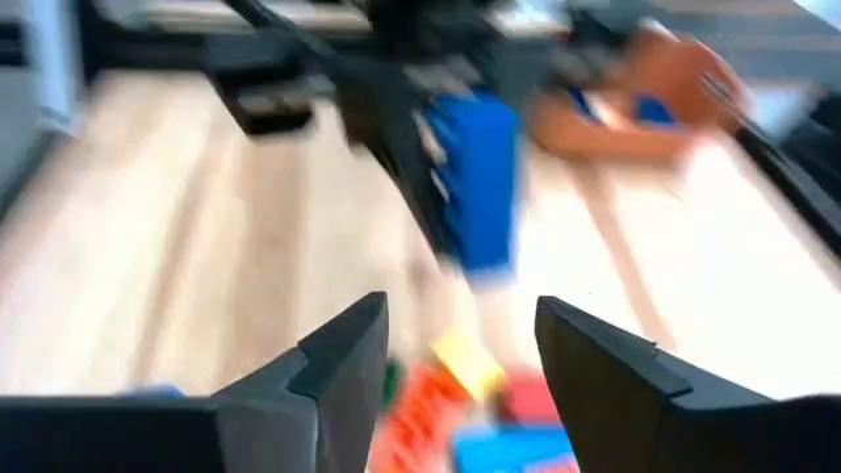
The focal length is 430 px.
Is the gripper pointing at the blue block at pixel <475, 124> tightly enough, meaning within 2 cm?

no

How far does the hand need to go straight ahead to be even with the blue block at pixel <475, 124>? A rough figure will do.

6 cm from the fingertips.

